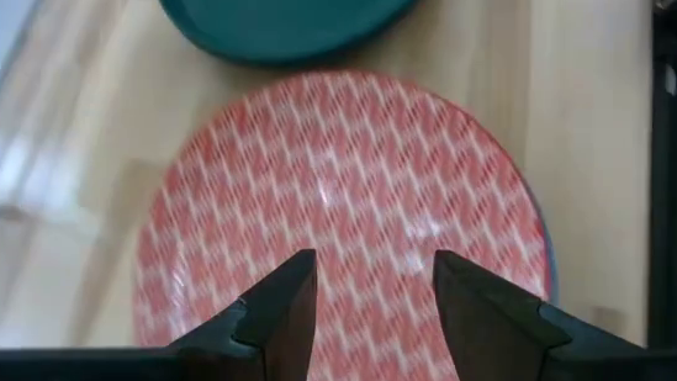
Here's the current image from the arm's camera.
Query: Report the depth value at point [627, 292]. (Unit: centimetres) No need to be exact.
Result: Roughly 20 cm.
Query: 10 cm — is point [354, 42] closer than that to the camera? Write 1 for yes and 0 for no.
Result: 0
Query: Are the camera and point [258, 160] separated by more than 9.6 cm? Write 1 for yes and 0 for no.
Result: 1
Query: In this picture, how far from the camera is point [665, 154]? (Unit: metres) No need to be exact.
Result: Roughly 0.21 m.
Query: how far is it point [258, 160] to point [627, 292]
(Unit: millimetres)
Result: Roughly 206 mm.
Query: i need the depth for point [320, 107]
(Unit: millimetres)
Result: Roughly 224 mm.
